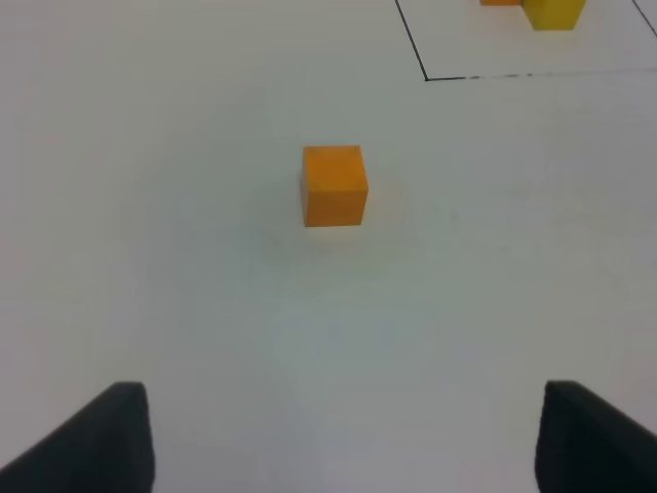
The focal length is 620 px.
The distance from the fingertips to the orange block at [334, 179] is 28.1 centimetres.
